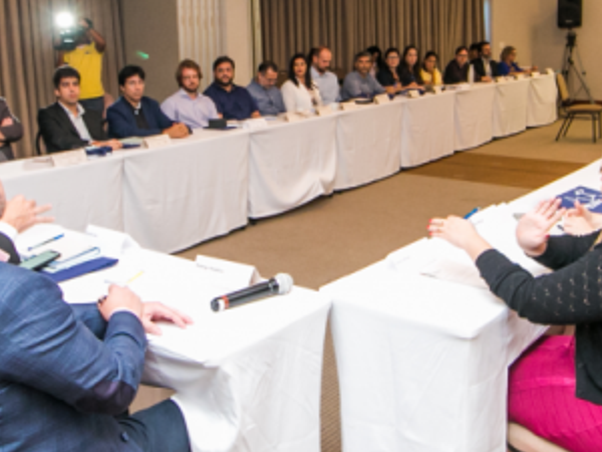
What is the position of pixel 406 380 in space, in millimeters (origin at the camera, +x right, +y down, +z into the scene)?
(207, 303, 1574)

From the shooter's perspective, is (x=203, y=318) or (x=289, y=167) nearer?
(x=203, y=318)

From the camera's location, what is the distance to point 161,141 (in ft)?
14.6

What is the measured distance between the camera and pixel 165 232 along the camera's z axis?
4370 mm

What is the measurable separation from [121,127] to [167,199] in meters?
0.78

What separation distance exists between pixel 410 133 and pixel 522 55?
251 inches

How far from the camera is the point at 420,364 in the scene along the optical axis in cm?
154

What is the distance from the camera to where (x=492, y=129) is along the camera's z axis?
8340 mm

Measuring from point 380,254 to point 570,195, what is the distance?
1621mm

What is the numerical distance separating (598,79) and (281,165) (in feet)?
26.9

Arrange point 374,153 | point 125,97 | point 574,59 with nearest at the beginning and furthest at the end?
point 125,97, point 374,153, point 574,59

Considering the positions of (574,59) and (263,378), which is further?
(574,59)

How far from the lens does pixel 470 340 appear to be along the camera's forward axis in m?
1.46

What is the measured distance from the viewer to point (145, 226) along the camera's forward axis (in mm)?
4235

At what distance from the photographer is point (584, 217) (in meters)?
2.19

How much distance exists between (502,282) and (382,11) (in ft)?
29.8

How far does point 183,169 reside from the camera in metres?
4.41

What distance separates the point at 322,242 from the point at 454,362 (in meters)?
3.15

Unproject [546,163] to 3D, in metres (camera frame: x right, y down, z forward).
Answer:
(2.18, -0.56, 7.08)

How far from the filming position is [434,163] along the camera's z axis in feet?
23.3

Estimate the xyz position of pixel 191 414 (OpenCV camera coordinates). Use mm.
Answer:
(-211, 362, 1535)

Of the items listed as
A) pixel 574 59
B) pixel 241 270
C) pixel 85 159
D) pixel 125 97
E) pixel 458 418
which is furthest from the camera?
pixel 574 59
